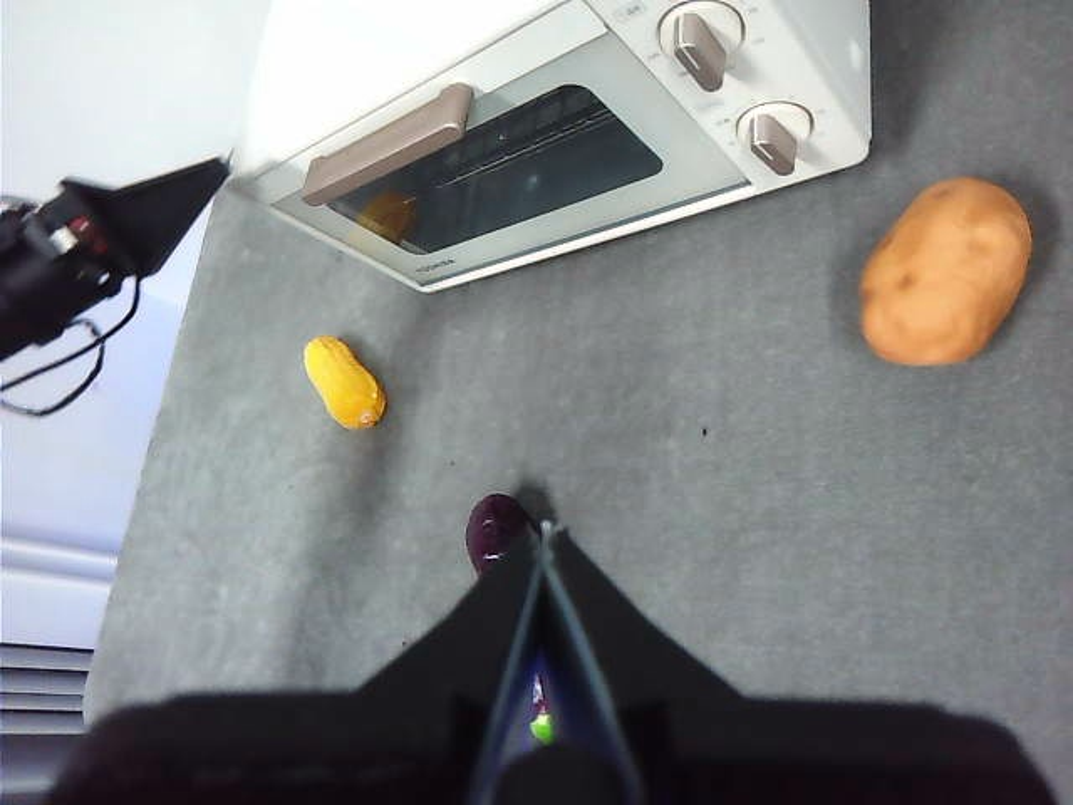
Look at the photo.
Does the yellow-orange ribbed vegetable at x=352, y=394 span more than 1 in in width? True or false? true
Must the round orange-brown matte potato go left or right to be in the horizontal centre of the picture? left
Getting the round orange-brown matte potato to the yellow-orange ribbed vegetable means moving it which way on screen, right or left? left
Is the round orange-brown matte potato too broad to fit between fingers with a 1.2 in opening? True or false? true
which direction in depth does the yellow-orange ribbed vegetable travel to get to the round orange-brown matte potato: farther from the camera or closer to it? closer
